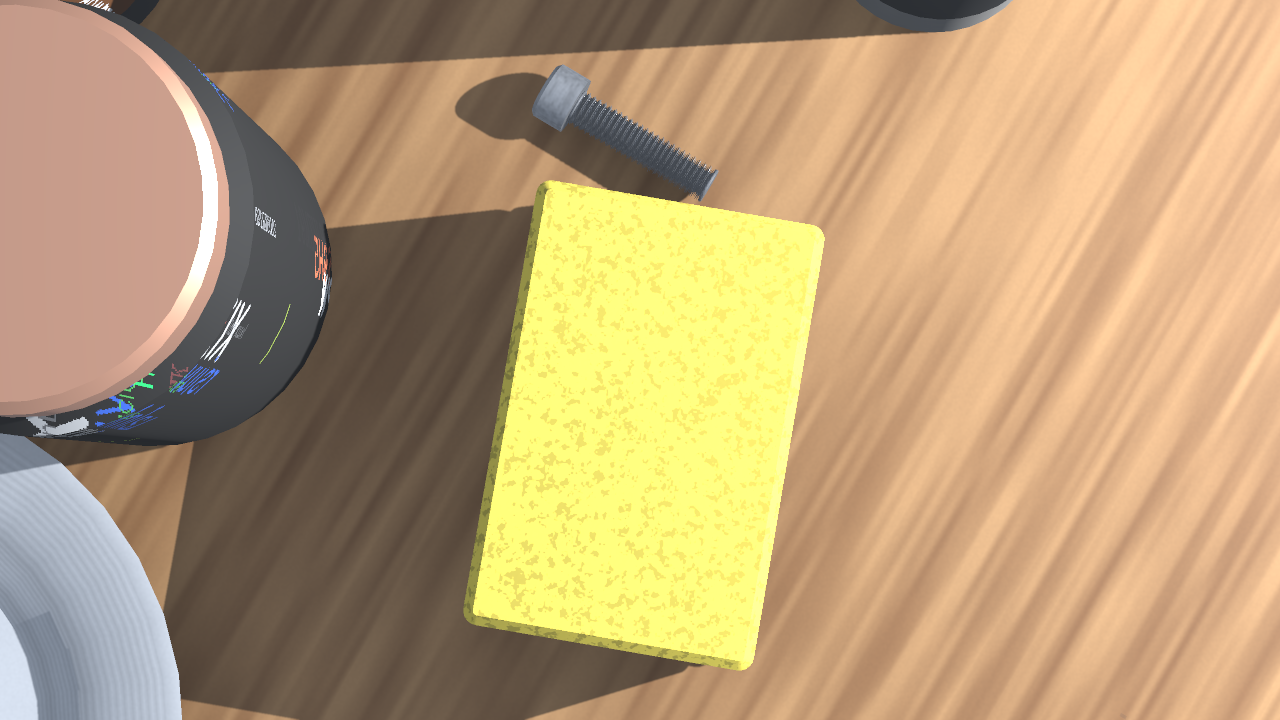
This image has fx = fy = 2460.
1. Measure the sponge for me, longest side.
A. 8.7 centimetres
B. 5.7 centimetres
A
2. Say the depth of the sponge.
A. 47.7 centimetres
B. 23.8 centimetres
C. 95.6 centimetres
A
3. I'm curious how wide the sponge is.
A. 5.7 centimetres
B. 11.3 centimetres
A
